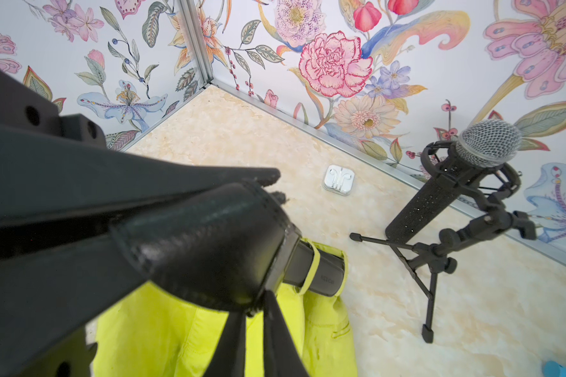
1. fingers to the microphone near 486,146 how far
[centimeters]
30.5
